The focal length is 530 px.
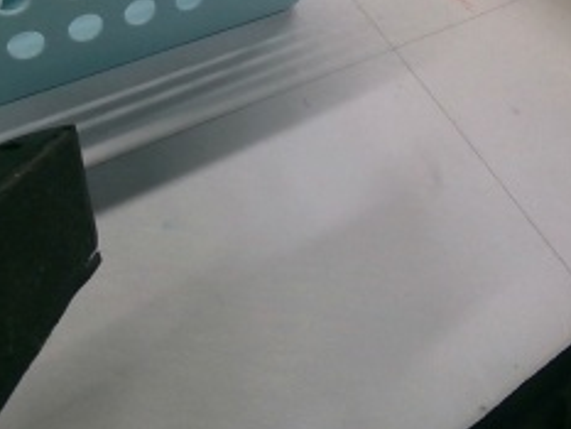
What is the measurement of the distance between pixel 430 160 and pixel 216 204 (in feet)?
0.225

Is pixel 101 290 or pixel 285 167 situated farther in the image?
pixel 285 167

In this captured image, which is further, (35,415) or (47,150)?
(35,415)

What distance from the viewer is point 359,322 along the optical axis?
140 millimetres

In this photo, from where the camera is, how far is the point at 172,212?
0.476ft

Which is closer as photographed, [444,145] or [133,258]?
[133,258]

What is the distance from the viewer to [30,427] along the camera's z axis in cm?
11.9

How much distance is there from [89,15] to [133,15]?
12mm

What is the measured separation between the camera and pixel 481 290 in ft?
0.491

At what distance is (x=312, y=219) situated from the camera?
0.494ft

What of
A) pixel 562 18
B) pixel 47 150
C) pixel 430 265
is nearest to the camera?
pixel 47 150

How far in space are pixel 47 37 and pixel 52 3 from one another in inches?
0.46

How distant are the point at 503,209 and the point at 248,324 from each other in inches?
3.41

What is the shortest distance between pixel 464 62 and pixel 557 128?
4.0cm

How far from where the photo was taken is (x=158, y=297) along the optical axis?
0.443 feet

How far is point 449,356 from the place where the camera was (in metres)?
0.140

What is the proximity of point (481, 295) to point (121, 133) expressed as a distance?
112 millimetres

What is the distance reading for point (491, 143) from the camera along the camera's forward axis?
173mm

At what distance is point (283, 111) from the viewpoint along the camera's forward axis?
0.165 m

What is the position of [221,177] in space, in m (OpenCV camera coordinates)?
(-0.018, -0.010, 0.152)

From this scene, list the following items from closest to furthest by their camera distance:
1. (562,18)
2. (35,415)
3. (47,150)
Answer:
1. (47,150)
2. (35,415)
3. (562,18)

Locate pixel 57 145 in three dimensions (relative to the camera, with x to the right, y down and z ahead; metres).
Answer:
(-0.033, -0.010, 0.078)

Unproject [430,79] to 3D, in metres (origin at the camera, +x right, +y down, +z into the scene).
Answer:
(0.050, -0.047, 0.180)
